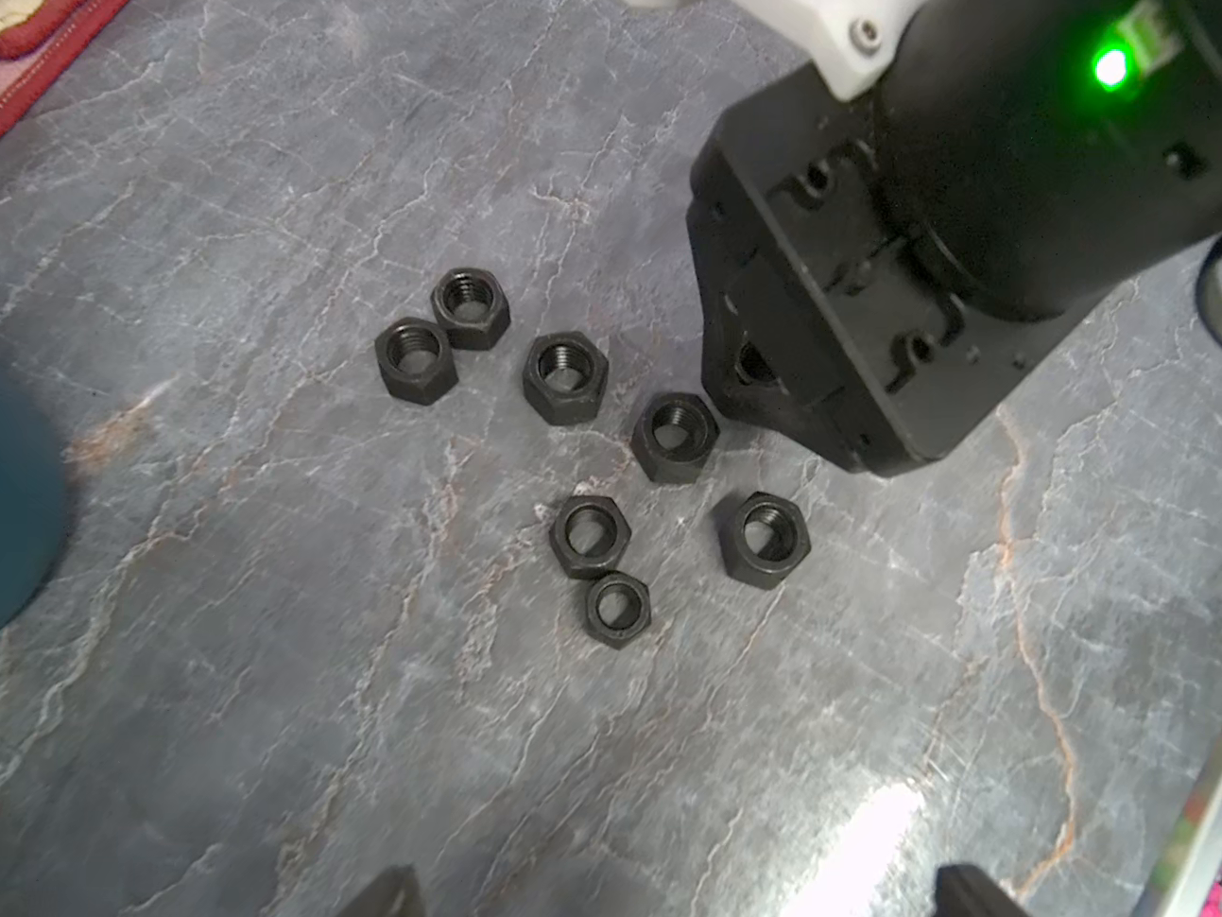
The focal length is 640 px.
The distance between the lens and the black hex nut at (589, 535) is 18.9 centimeters.
